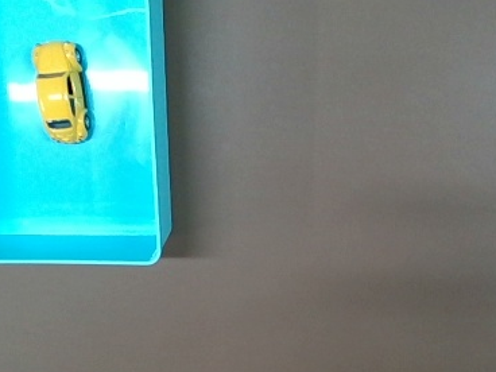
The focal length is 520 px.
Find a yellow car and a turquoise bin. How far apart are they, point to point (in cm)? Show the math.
Yellow car: pixel (57, 61), depth ≈ 54.5 cm
Turquoise bin: pixel (6, 193), depth ≈ 60.6 cm
Offset in the image plane ≈ 15.6 cm
Depth offset = 60.6 − 54.5 = 6.1 cm
Straight-line distance = √(offset in the image plane² + depth offset²) = √(15.6² + 6.1²) = 16.8 cm
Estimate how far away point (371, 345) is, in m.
0.645
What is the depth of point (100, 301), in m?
0.638
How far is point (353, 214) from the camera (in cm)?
60.5
